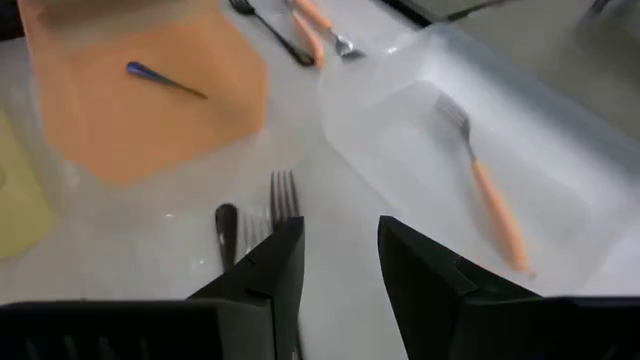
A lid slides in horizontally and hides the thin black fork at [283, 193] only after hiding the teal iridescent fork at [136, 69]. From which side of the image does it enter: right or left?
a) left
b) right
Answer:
a
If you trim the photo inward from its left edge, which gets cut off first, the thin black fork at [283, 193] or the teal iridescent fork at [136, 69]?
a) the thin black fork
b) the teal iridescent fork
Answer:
b
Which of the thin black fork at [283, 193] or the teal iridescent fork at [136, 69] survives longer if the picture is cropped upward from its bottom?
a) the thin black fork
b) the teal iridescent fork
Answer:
b
